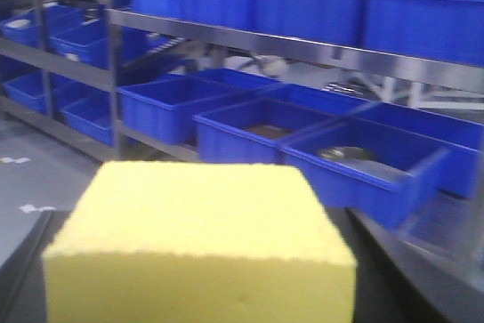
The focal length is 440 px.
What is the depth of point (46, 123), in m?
2.543
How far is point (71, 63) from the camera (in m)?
2.189
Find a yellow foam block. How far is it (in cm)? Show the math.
Location: (199, 250)
Edges: (43, 254), (352, 254)
Apparent size = 352 - 43 = 309 px
Actual size ≈ 5.2 cm
Depth = focal length * actual size / apparent size = 440 * 5.2 / 309 = 7.4 cm
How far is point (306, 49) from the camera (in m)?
1.266
